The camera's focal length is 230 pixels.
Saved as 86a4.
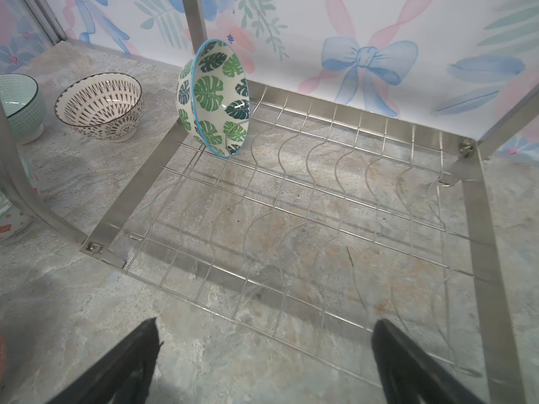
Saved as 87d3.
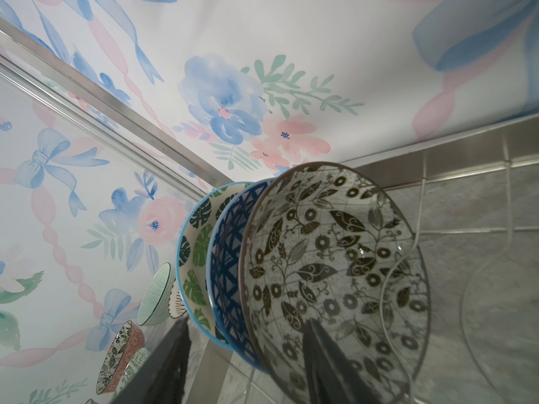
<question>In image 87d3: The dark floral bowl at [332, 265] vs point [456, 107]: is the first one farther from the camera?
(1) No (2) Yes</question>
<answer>(1)</answer>
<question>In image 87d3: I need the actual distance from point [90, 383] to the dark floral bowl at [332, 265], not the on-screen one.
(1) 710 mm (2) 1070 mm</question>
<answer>(1)</answer>
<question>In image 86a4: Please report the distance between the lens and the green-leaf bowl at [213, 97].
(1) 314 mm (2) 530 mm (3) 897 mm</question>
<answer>(1)</answer>
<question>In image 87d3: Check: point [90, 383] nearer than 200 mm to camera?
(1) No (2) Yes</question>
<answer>(1)</answer>
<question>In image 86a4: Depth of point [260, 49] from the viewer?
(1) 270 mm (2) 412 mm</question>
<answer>(2)</answer>
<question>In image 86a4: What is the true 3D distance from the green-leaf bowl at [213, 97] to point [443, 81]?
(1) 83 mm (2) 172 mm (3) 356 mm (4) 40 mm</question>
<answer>(3)</answer>
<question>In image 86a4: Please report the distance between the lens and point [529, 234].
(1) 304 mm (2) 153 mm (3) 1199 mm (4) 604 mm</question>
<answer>(1)</answer>
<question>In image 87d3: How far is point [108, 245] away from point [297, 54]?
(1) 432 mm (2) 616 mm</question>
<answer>(2)</answer>
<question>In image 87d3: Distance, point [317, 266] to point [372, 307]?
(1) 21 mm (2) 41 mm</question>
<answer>(2)</answer>
